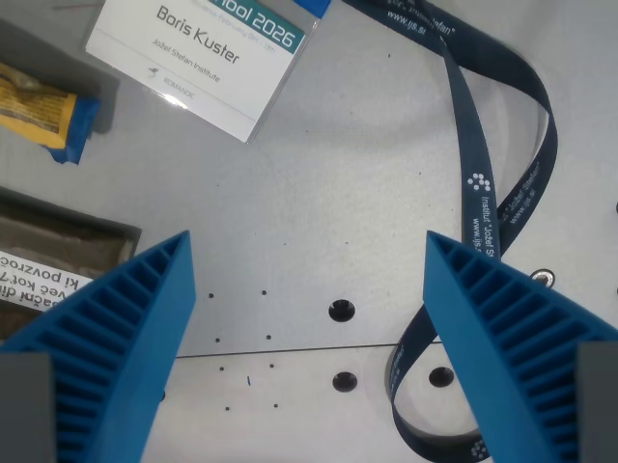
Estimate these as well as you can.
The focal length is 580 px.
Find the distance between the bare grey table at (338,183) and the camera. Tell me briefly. The distance between the lens and the bare grey table at (338,183) is 362 millimetres.
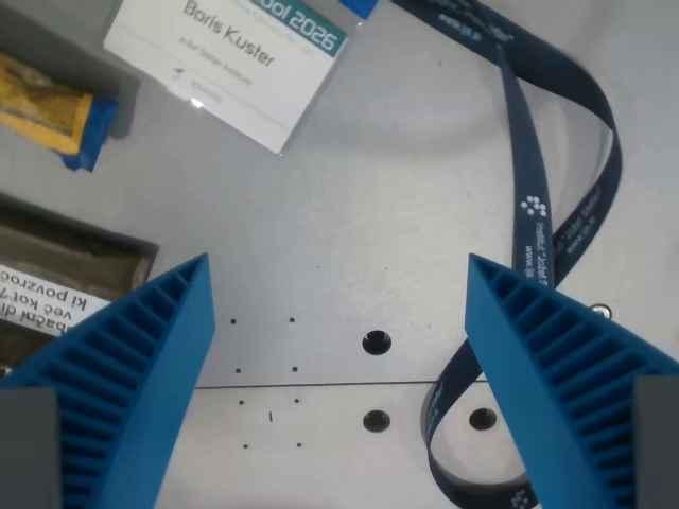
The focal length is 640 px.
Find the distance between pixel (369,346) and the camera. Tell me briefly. The distance between the lens and pixel (369,346) is 401 millimetres.
